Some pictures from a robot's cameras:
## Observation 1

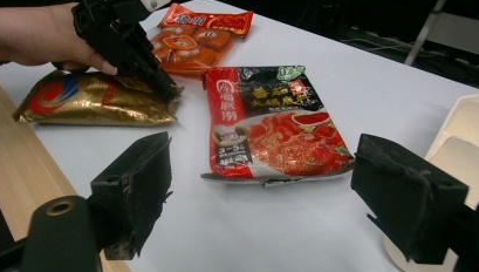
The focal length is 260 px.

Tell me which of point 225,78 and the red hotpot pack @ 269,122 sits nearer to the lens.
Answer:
Between point 225,78 and the red hotpot pack @ 269,122, the one closer to the camera is the red hotpot pack @ 269,122.
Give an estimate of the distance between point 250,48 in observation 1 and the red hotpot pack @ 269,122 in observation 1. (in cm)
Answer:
As the crow flies, point 250,48 in observation 1 to the red hotpot pack @ 269,122 in observation 1 is 24.3cm.
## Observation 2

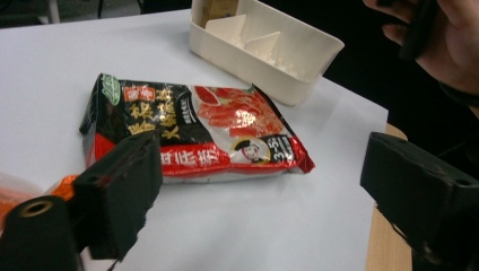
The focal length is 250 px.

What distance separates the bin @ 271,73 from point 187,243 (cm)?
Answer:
The actual distance between the bin @ 271,73 and point 187,243 is close to 25.9cm.
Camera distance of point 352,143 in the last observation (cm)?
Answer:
The estimated depth of point 352,143 in the last observation from the camera is 35.7cm.
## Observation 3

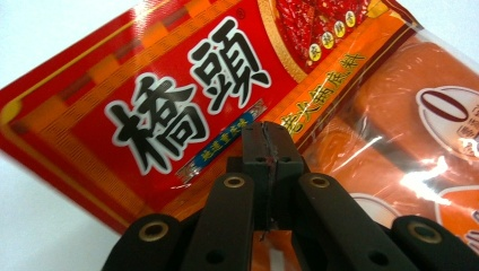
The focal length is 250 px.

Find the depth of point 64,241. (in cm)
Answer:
The distance from the camera to point 64,241 is 10.3cm.
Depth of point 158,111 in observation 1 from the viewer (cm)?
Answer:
The distance between the lens and point 158,111 in observation 1 is 30.1cm.
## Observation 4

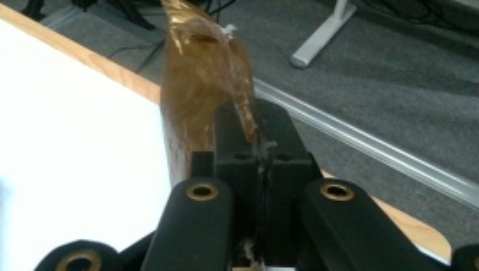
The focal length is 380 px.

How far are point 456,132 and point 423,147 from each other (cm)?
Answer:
Point 456,132 and point 423,147 sit about 14.9cm from each other.
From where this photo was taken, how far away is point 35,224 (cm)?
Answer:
In this image, the depth of point 35,224 is roughly 33.5cm.
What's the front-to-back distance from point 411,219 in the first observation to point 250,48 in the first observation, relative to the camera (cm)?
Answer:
Subtracting the depth of point 411,219 in the first observation from that of point 250,48 in the first observation gives 39.8cm.
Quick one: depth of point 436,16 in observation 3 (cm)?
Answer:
From where the picture was taken, point 436,16 in observation 3 is about 15.1cm away.
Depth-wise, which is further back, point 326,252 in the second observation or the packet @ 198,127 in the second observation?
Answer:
Between the packet @ 198,127 in the second observation and point 326,252 in the second observation, the one that lies farther from the camera is the packet @ 198,127 in the second observation.
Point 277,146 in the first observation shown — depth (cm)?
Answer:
The depth of point 277,146 in the first observation shown is 23.9cm.
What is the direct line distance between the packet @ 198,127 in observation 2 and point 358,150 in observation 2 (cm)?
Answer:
The direct distance between the packet @ 198,127 in observation 2 and point 358,150 in observation 2 works out to 23.6cm.
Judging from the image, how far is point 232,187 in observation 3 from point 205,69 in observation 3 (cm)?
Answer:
The distance from point 232,187 in observation 3 to point 205,69 in observation 3 is 6.9cm.
